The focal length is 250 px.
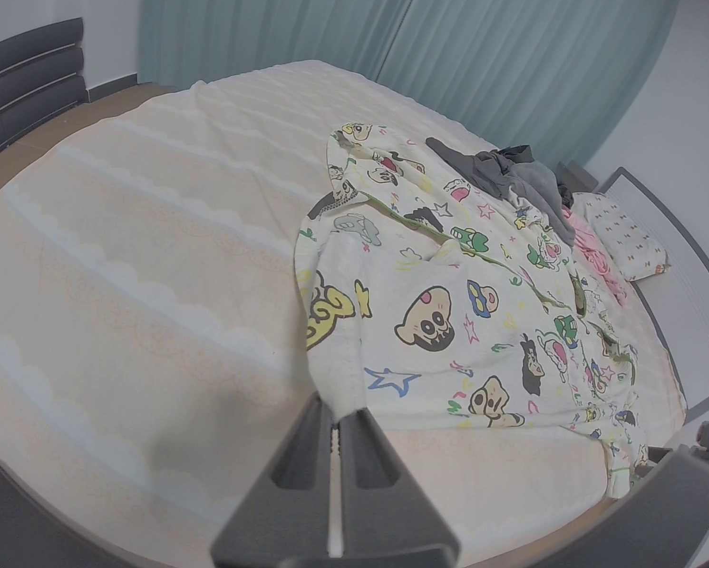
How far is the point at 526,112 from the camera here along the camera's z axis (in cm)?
117.9

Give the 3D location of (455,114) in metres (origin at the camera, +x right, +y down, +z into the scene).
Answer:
(0.649, -1.026, 1.271)

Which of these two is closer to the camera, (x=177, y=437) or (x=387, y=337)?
(x=177, y=437)

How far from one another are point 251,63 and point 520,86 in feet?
5.44

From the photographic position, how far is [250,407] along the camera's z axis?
0.10 meters

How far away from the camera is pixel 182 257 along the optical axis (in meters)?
0.13

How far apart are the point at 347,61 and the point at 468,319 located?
5.124 feet

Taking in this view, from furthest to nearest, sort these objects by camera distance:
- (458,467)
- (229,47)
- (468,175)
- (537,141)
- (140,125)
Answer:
1. (537,141)
2. (229,47)
3. (468,175)
4. (140,125)
5. (458,467)

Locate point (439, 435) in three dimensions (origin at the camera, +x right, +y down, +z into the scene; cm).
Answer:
(5.0, 8.8, 12.8)

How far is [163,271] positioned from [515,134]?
1.95m

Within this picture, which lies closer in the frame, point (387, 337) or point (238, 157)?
point (387, 337)

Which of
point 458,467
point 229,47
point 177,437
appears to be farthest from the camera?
point 229,47

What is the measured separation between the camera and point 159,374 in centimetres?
9.2

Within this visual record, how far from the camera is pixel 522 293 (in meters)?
0.24

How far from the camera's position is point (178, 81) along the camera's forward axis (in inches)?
43.52

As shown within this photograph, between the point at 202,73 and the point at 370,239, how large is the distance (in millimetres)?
1884

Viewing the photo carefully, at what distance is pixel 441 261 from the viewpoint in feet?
0.63

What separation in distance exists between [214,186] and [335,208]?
0.349 ft

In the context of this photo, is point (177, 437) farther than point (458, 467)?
No

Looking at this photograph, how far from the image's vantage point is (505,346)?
180 mm

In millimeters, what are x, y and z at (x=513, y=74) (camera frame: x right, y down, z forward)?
(980, -1202, 1019)

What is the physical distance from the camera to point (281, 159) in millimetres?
241

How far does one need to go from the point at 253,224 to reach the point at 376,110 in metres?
0.56
